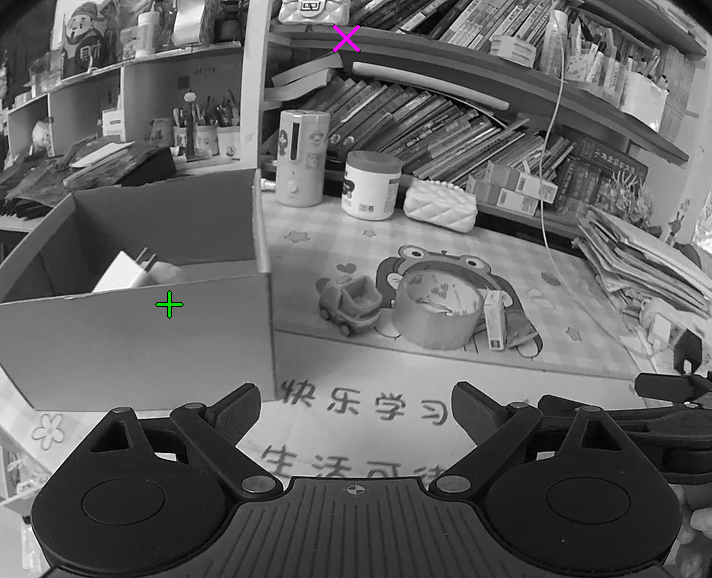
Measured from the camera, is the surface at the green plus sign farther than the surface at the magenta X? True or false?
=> False
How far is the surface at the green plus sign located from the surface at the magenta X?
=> 597 millimeters
